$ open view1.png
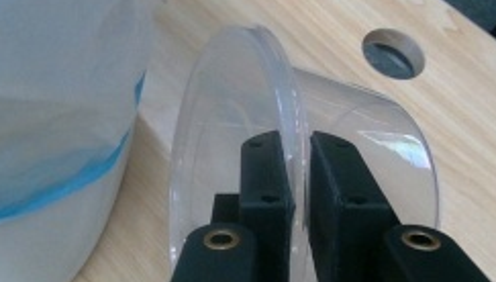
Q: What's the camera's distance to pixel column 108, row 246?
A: 9.4 in
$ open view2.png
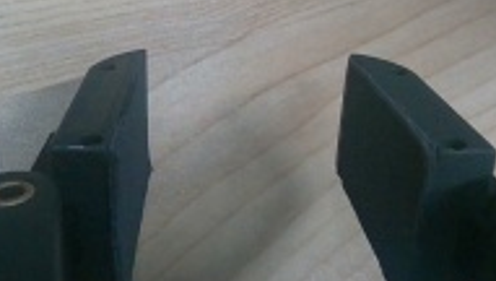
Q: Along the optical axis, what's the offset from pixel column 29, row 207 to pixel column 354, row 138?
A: 1.3 in
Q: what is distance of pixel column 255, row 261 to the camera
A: 4.5 in
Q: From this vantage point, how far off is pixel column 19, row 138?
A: 4.2 in
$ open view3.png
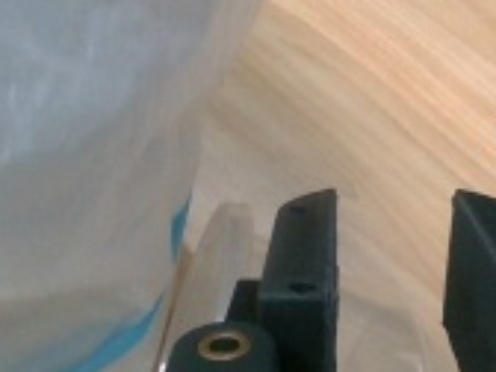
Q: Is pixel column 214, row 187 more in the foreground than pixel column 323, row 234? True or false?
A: false
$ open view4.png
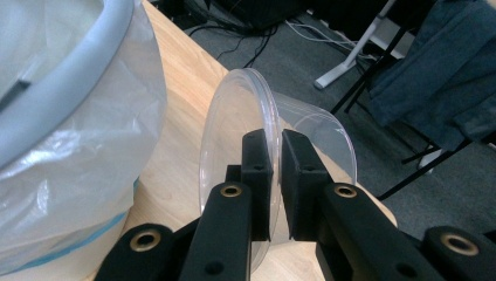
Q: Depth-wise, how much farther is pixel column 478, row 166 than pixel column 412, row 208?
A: 12.5 in
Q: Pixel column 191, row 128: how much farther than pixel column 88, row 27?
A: 8.1 in
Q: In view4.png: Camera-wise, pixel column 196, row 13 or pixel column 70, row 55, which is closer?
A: pixel column 70, row 55
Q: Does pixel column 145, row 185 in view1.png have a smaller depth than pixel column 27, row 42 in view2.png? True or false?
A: false
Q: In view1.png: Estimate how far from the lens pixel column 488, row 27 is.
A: 51.1 in
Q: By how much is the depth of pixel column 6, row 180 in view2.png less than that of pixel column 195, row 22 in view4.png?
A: 60.9 in
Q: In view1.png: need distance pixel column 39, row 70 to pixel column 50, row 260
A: 5.4 in
